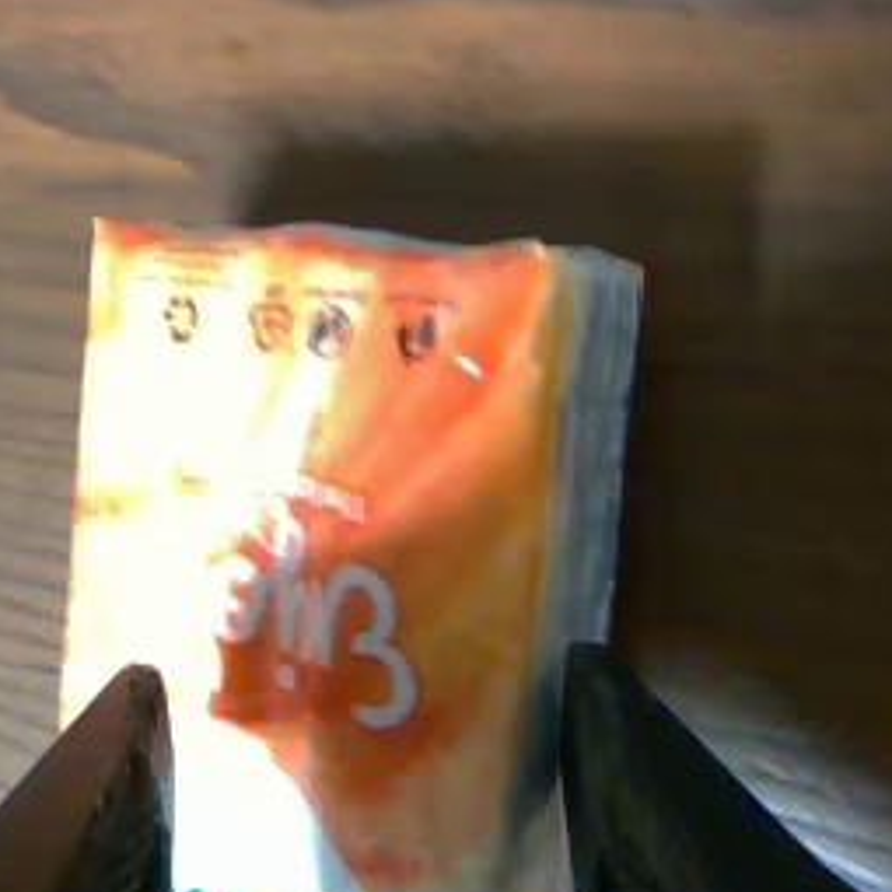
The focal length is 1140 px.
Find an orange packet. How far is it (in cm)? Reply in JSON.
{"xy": [362, 383], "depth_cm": 8.9}
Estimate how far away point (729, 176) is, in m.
0.107
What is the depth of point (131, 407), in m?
0.100
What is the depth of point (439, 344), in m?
0.086
